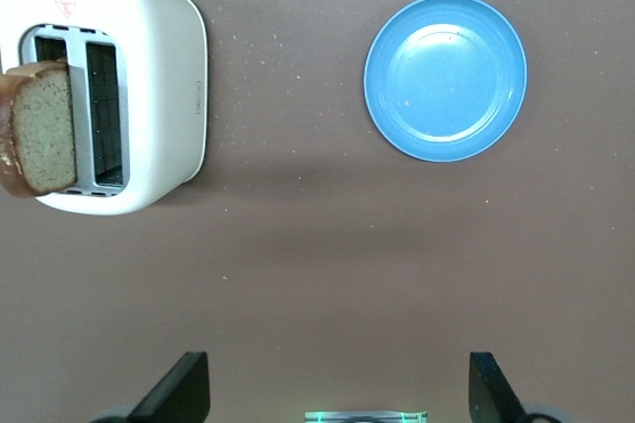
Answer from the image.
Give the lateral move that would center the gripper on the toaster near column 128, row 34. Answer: left: 7.7 inches
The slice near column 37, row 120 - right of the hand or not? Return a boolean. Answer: false
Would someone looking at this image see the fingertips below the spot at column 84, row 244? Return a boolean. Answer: true
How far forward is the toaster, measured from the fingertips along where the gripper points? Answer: approximately 8.9 inches
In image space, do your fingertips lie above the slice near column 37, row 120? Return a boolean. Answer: false
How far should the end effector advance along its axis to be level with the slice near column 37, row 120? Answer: approximately 7.6 inches
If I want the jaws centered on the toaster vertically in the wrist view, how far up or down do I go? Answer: up: 7.0 inches
